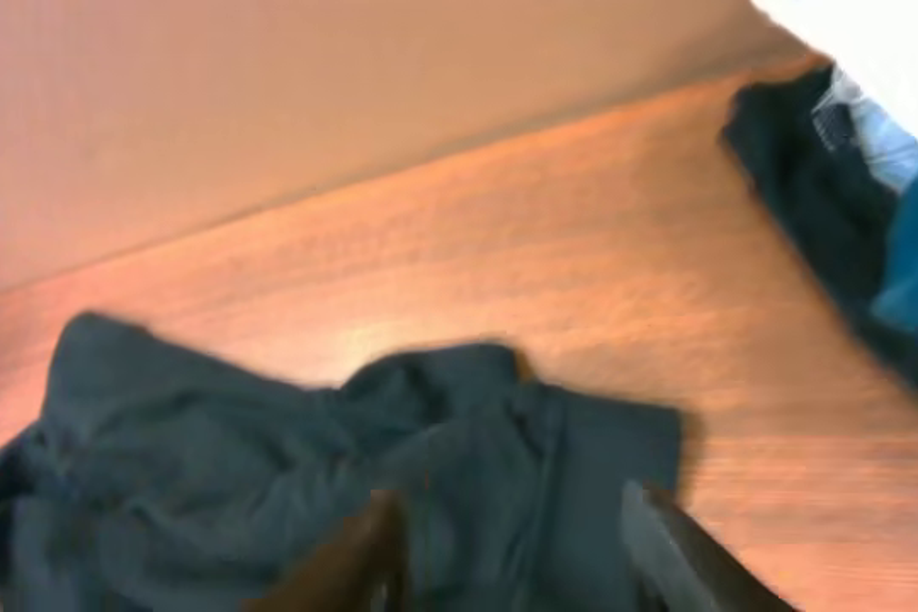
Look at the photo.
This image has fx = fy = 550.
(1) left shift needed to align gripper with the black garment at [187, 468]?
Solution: yes
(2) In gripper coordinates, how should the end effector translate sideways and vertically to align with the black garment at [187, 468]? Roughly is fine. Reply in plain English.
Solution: Aligning the claw with the black garment at [187, 468] in the gripper frame takes 250mm to the left and 203mm down.
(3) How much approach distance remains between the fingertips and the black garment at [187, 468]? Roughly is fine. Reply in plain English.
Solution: The forward offset of the black garment at [187, 468] from the gripper's fingertips along the gripper's pointing direction is 239mm.
